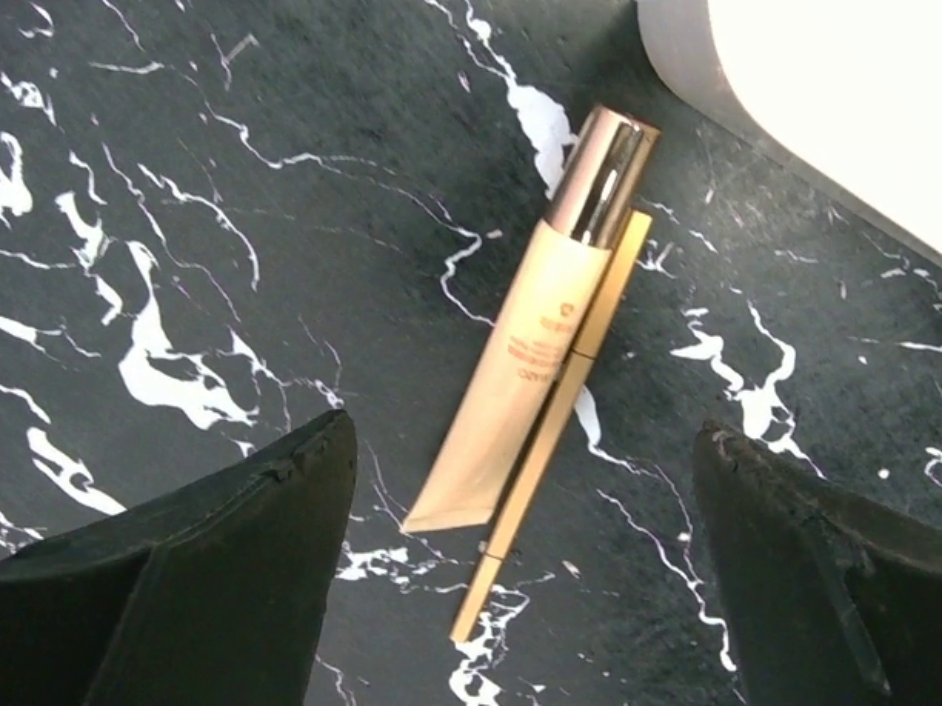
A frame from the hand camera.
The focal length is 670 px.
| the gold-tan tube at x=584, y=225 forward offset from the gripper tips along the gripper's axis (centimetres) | 3.5 |
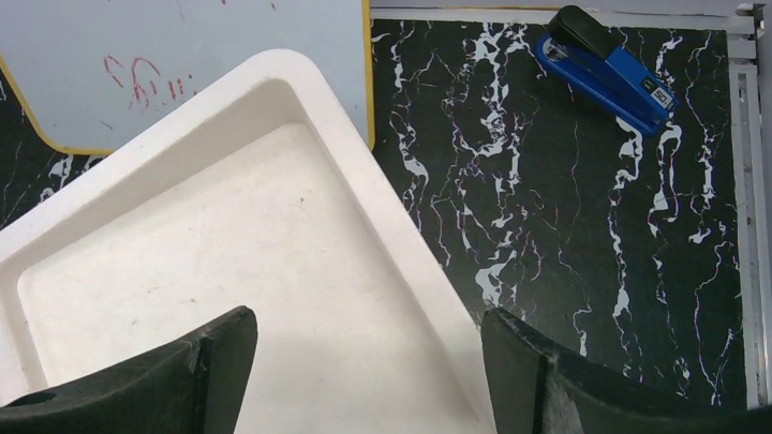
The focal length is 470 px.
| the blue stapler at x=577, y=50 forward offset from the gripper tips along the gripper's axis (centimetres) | 36.7 |
